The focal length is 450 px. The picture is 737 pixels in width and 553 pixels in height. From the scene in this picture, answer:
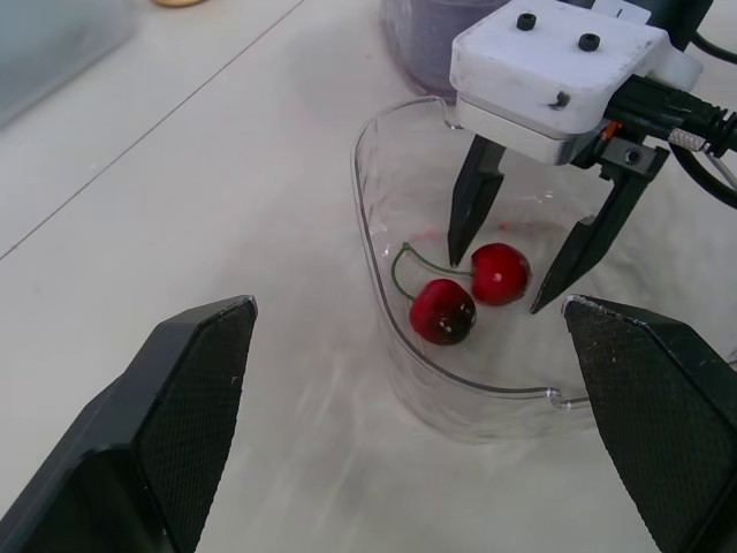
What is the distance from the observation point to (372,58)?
0.366m

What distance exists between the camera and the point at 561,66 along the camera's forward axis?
115 millimetres

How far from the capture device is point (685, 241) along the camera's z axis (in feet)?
0.827

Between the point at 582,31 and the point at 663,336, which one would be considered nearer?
the point at 663,336

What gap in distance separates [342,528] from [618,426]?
131 mm

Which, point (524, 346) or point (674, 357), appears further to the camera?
point (524, 346)

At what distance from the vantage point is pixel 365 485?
0.185 m

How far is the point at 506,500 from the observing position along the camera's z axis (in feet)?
0.590

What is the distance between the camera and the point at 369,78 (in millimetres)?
349

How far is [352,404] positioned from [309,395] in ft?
0.068

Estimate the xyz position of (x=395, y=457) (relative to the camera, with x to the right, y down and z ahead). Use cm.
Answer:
(1.1, 7.7, 19.1)

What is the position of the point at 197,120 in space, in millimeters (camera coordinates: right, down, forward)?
(-125, -114, 327)

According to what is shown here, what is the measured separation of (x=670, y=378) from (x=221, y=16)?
1.519 feet

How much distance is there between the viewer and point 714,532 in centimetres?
6.0

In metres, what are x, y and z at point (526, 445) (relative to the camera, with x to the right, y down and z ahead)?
(0.067, 0.072, 0.192)

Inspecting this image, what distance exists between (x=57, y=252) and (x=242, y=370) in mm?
230

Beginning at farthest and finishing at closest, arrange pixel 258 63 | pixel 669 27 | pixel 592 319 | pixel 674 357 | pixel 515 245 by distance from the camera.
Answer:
pixel 258 63
pixel 515 245
pixel 669 27
pixel 592 319
pixel 674 357

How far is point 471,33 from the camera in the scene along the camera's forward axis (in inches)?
4.88

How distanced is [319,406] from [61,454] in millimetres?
155

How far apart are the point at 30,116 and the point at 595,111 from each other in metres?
0.388

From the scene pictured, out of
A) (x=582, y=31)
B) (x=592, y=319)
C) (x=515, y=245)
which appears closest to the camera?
(x=592, y=319)

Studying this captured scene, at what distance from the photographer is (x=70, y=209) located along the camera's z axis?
0.916 feet

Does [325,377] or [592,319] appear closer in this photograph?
[592,319]
